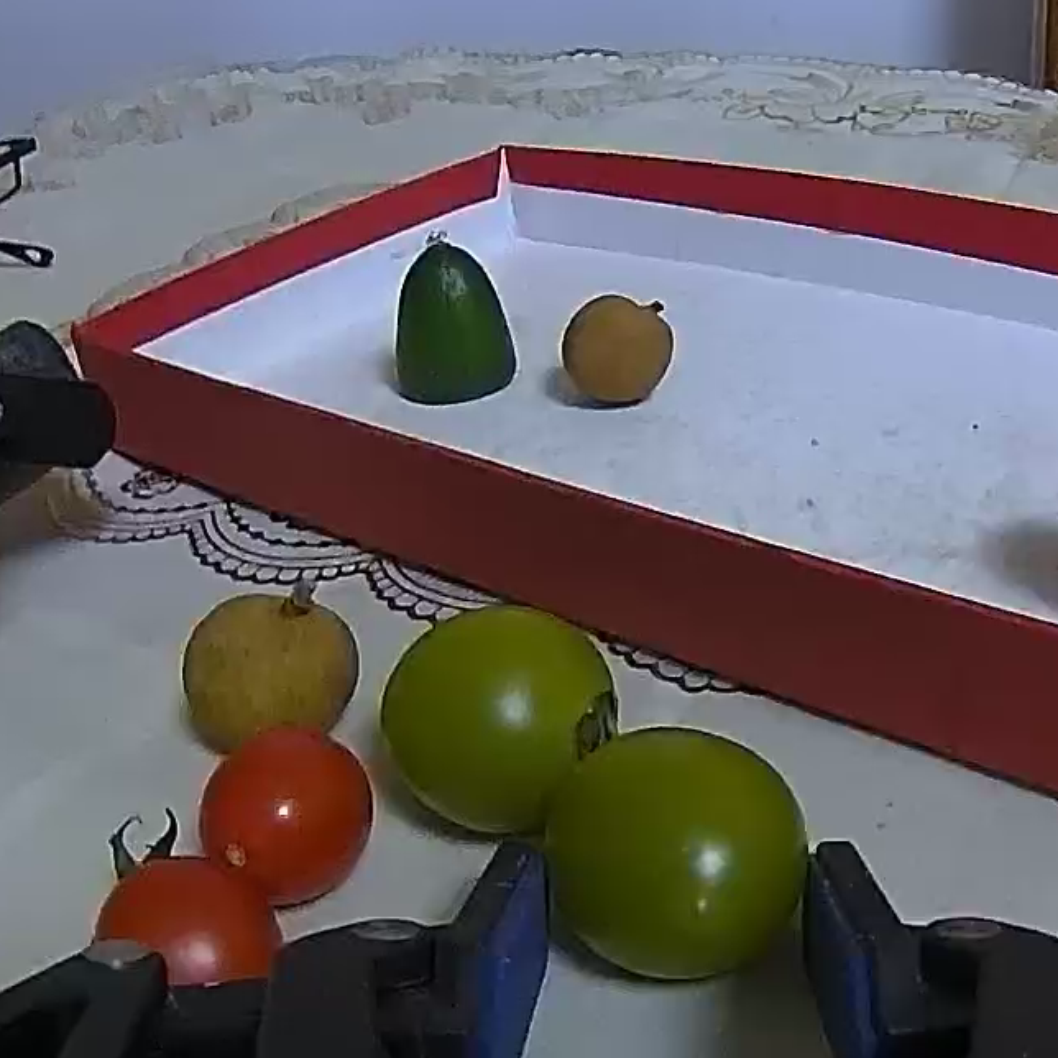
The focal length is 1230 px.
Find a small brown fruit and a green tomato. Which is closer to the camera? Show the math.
Small brown fruit: pixel (620, 340), depth ≈ 29.2 cm
Green tomato: pixel (674, 845), depth ≈ 14.4 cm
Depths: 14.4 < 29.2
Answer: green tomato
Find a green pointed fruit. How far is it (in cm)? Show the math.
Pixel: (455, 347)
Endpoints: (455, 247), (455, 401)
Span in pixels = 401 - 247 = 154 px
True span ≈ 4.0 cm
Distance from the camera = focal length × true span / span in pixels = 1230 × 4.0 / 154 = 31.9 cm
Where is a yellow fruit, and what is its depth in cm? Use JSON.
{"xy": [263, 659], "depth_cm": 19.2}
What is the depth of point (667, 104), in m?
0.59
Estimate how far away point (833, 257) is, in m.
0.36
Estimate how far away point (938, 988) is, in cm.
9.7
